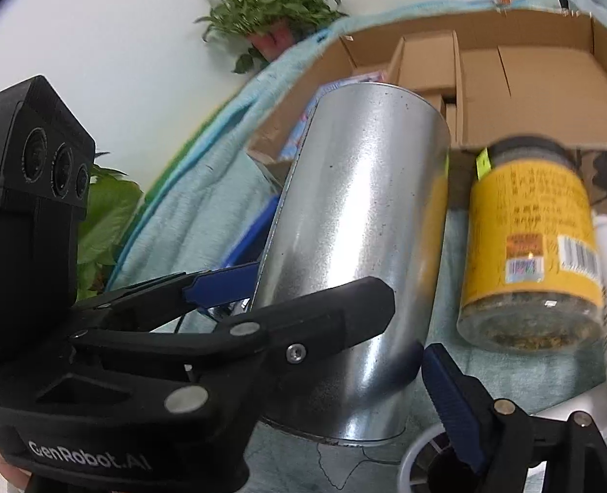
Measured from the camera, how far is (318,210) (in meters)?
0.110

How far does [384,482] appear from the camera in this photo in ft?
0.416

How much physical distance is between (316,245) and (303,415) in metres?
0.059

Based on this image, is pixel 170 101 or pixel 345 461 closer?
pixel 345 461

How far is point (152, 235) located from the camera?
15.45 inches

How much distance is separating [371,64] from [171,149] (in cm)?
53.9

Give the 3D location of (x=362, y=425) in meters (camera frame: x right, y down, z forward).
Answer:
(0.019, 0.061, 0.088)

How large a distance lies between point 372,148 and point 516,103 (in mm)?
249

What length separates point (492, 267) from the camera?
0.355 ft

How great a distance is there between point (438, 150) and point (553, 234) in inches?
2.52

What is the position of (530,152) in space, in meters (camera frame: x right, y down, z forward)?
(0.115, -0.052, 0.117)

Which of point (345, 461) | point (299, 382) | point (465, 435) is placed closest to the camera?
point (465, 435)

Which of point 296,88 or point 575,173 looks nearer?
point 575,173

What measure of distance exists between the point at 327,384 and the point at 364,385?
0.013 m

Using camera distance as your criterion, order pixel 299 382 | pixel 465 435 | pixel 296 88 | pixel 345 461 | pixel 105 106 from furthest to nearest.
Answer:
1. pixel 105 106
2. pixel 296 88
3. pixel 345 461
4. pixel 299 382
5. pixel 465 435

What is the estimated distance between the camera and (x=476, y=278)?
0.115 m

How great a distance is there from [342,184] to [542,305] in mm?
92

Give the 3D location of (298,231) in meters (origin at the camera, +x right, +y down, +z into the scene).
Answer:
(-0.002, -0.005, 0.111)

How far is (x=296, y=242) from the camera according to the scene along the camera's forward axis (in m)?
0.110

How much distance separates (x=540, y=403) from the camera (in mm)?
106

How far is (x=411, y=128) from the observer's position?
11.6cm

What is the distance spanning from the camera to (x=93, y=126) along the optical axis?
0.536 meters
